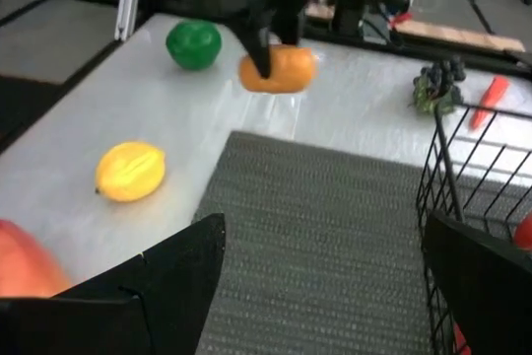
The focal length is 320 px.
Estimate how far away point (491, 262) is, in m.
0.073
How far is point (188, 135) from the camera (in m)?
0.397
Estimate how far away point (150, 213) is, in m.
0.318
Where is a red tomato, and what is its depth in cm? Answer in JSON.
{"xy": [26, 275], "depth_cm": 21.9}
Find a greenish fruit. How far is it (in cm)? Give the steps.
Pixel: (192, 40)
Edges: (166, 45), (221, 45)
Size in the image = 221 - 166 = 55 px
True size: about 7.7 cm
Distance = focal length * true size / size in the image = 320 * 7.7 / 55 = 44.8 cm
